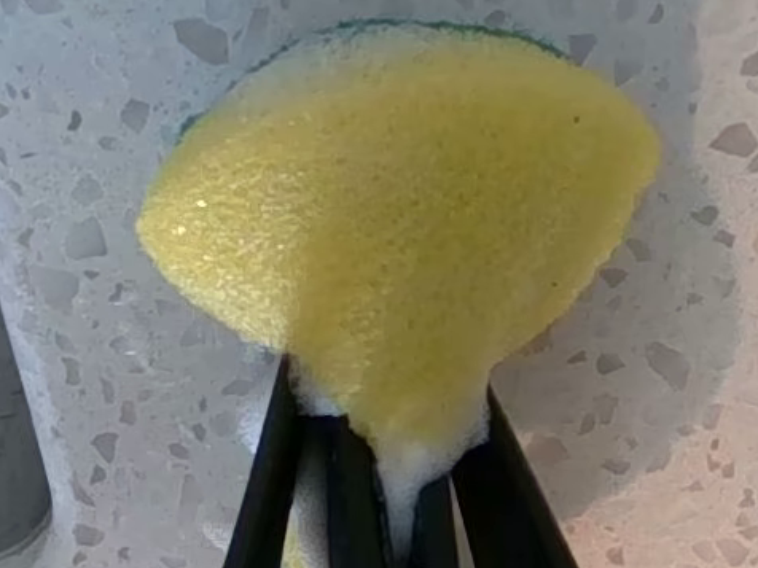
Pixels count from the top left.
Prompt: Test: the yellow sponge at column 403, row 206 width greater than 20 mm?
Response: Yes

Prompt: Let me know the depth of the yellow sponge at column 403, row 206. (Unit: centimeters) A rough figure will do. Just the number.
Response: 10

